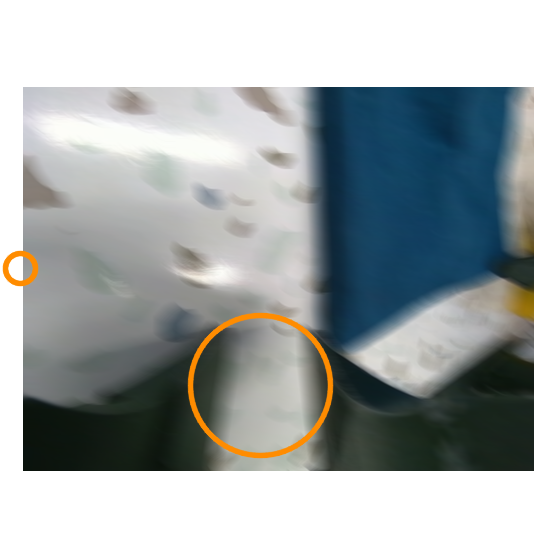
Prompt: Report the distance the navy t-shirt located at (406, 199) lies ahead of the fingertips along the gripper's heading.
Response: 10.4 cm

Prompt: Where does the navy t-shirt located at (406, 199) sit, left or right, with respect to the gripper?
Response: right

